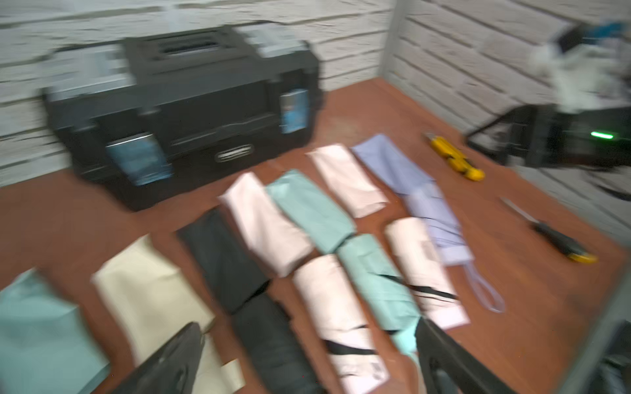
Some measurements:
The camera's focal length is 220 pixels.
Ignoring sideways offset, the pink umbrella at [341, 324] is ahead of the fingertips along the tool axis by 5 in.
To reach the pink umbrella at [341, 324], the hand has to go right.
